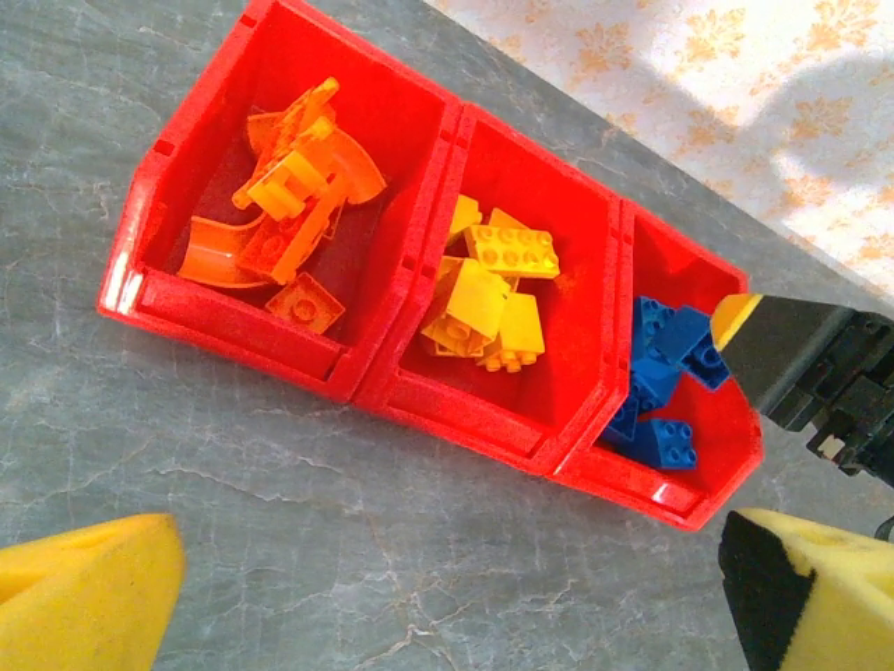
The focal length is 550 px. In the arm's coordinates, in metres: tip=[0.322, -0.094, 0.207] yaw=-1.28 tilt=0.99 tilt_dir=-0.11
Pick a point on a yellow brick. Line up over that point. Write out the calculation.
Yellow brick: pixel (513, 252)
Going straight down, the gripper lands at: (235, 568)
Offset right in the image ≈ 0.135 m
Offset up in the image ≈ 0.185 m
Image right, in the arm's axes = (cos(yaw), sin(yaw)) = (cos(-1.28), sin(-1.28)) = (0.287, -0.958)
Image up, in the arm's axes = (-sin(yaw), cos(yaw)) = (0.958, 0.287)
Move = offset right × image right + offset up × image up = 0.135 × (0.287, -0.958) + 0.185 × (0.958, 0.287) = (0.216, -0.076) m
Goal = tip + move = (0.322, -0.094) + (0.216, -0.076) = (0.538, -0.170) m
Distance to move = √(0.216² + (-0.076)²) = 0.229 m
Already lined up (within 0.02 m)? 0.229 ≥ 0.02, so no
